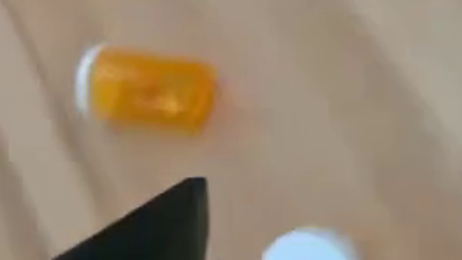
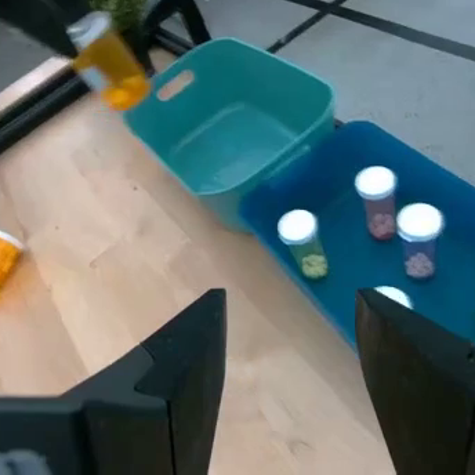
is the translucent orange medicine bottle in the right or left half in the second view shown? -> left
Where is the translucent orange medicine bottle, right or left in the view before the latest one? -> left
